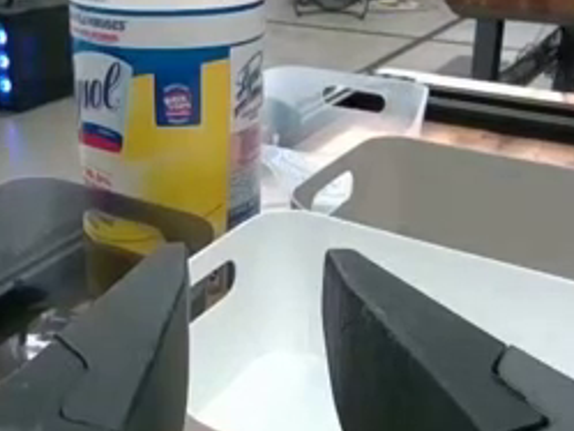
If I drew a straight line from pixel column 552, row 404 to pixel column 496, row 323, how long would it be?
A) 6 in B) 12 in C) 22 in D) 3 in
B
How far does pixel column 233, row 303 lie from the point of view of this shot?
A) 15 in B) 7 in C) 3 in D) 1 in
A
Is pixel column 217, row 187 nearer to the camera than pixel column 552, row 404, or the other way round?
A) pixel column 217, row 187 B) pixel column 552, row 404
B
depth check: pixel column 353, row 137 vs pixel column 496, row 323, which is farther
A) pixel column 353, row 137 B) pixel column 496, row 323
A
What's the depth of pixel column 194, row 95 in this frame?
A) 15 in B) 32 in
A
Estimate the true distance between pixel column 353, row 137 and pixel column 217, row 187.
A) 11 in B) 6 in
A
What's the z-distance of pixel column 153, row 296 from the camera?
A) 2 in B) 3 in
B
